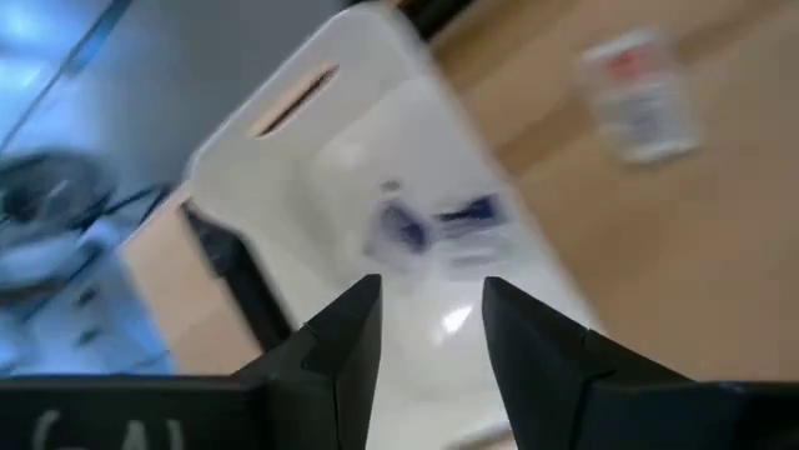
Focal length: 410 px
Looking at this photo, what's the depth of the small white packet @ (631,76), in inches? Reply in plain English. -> Relative to the camera, the small white packet @ (631,76) sits at a depth of 7.7in.
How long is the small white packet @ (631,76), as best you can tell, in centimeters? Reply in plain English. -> The longest measurement of the small white packet @ (631,76) is around 6.2cm.
